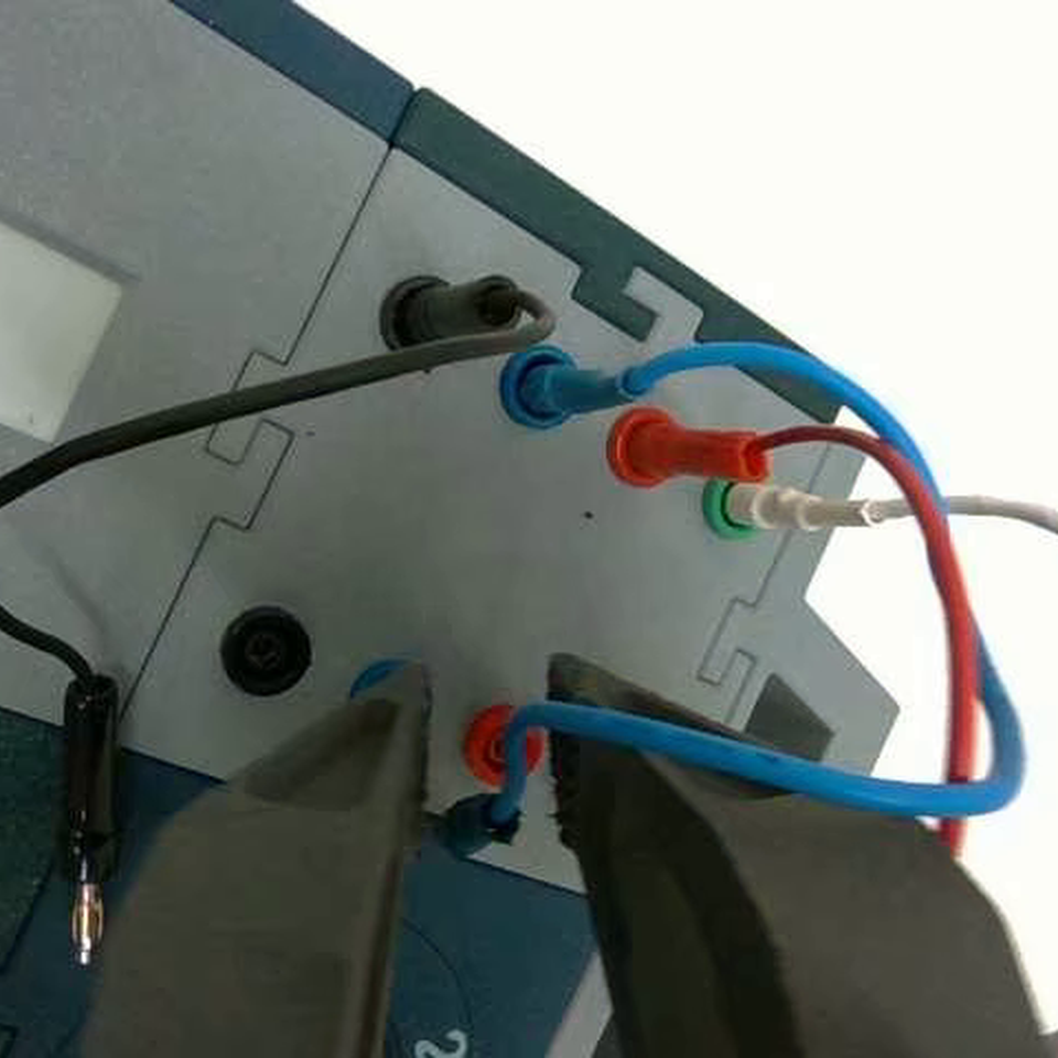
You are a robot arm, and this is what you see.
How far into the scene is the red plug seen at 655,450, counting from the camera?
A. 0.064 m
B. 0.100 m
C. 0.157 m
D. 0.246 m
C.

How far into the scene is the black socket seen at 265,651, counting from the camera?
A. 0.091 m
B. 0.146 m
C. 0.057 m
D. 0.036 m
B.

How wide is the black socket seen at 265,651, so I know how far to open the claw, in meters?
0.013 m

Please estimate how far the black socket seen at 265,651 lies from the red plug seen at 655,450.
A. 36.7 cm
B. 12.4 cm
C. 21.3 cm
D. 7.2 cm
D.

